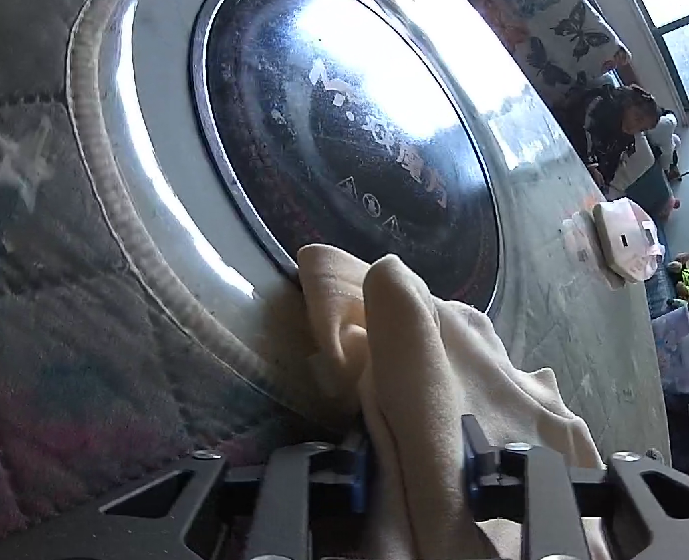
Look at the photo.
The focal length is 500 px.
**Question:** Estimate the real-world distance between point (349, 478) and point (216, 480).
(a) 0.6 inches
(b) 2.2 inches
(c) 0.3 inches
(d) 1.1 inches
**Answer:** (d)

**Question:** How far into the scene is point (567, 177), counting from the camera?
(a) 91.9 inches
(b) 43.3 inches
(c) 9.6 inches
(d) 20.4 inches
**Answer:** (d)

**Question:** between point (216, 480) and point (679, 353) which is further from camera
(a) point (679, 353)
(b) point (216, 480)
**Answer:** (a)

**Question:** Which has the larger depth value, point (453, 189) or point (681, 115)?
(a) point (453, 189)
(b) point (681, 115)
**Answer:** (b)

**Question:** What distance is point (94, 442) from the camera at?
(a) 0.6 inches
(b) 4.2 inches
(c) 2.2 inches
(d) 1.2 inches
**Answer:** (b)

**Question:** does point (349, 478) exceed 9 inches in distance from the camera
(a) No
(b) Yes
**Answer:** (a)

